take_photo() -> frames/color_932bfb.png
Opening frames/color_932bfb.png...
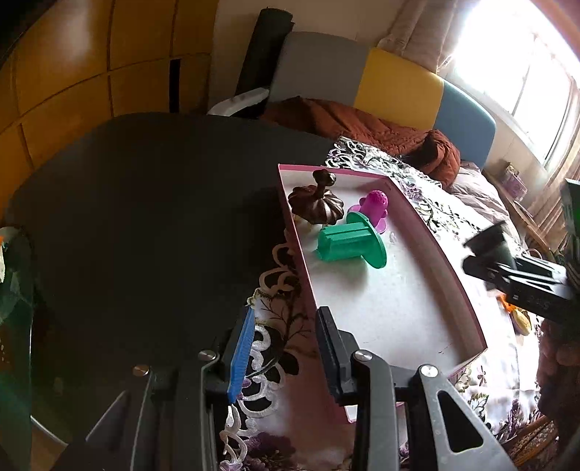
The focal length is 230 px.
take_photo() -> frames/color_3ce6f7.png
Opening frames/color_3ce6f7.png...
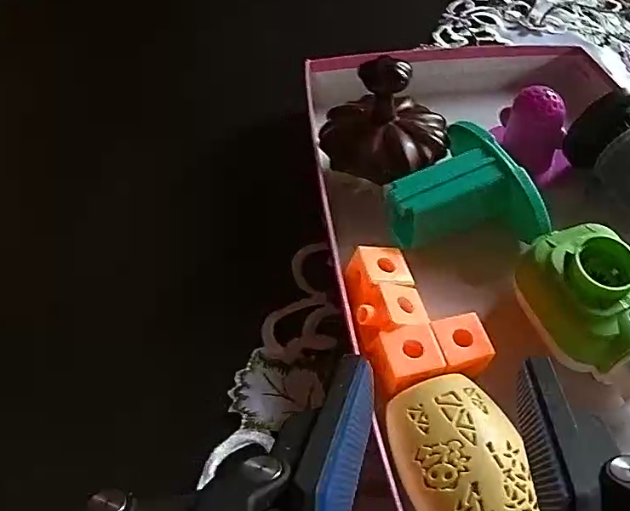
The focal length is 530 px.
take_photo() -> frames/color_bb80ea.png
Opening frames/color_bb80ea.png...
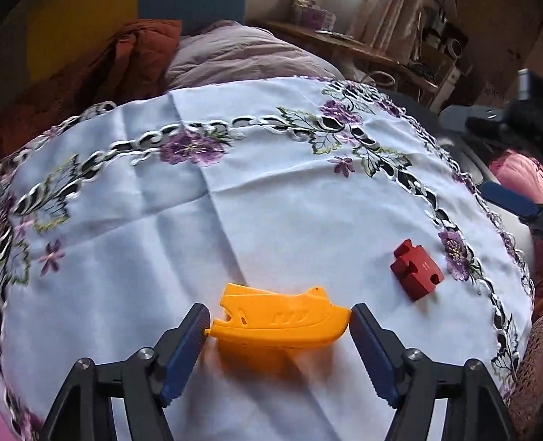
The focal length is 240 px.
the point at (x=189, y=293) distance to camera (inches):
5
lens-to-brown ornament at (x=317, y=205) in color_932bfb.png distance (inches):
9
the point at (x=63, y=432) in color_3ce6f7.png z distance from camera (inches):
8
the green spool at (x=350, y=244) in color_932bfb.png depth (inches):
8
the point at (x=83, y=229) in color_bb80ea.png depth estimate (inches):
5
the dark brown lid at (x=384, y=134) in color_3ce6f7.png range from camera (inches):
9
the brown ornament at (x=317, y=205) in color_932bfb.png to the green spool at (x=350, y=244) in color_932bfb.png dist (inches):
2
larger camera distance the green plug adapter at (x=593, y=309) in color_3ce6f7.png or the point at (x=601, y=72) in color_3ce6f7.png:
point at (x=601, y=72) in color_3ce6f7.png
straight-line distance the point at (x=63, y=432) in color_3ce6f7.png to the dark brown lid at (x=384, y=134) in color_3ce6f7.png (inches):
8
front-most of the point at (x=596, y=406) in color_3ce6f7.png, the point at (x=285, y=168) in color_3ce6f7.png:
point at (x=596, y=406) in color_3ce6f7.png
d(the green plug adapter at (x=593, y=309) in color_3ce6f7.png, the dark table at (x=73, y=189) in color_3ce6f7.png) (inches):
11
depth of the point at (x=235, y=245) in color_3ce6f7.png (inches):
10
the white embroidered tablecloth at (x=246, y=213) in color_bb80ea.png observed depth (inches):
6
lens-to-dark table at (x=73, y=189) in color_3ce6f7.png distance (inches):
11
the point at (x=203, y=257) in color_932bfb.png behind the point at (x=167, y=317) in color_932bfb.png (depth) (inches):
2
